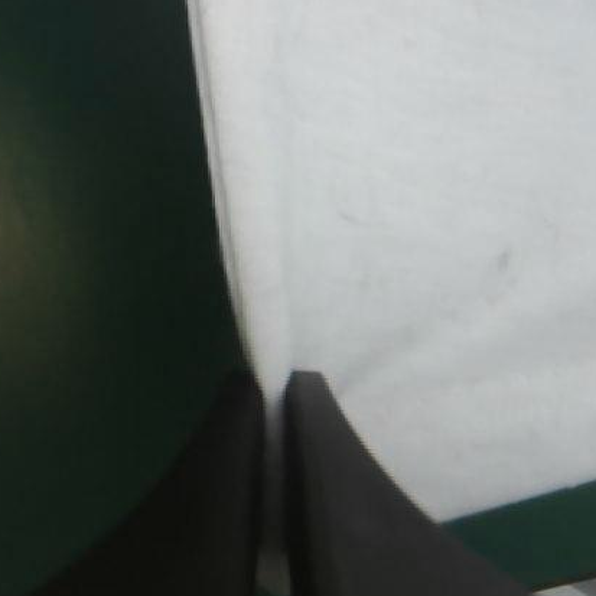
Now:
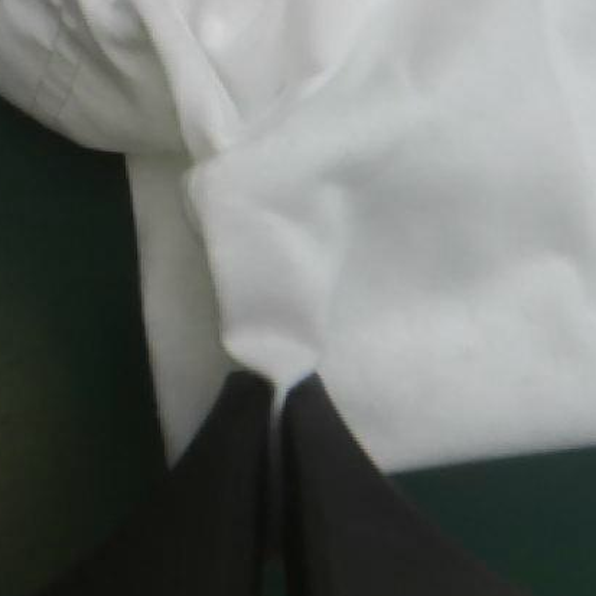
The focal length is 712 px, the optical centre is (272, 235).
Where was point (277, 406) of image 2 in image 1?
on the gripper
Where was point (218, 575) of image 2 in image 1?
on the gripper
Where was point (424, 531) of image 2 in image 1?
on the gripper
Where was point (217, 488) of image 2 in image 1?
on the gripper
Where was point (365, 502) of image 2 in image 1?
on the gripper
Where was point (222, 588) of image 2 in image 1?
on the gripper
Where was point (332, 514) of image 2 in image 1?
on the gripper
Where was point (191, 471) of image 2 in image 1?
on the gripper
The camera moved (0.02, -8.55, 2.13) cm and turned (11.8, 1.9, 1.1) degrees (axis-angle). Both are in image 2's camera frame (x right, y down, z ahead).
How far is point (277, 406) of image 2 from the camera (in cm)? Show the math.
Match in image 1: it moves with the camera, so can't triangulate
Depth ≈ 10.5 cm
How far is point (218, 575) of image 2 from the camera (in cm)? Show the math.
Match in image 1: it moves with the camera, so can't triangulate
Depth ≈ 6.4 cm
